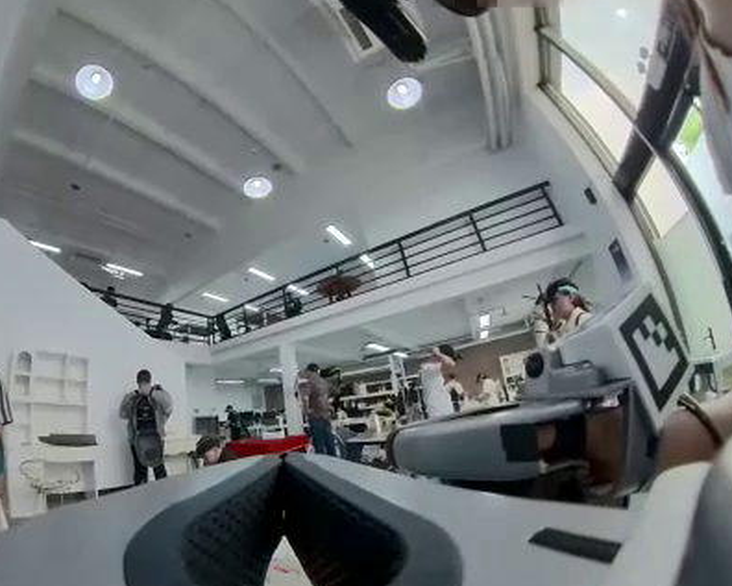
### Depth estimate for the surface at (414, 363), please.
25.1 ft

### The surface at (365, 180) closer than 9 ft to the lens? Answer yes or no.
No

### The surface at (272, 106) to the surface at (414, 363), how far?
22.5 ft

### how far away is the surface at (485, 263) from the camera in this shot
14.1 ft

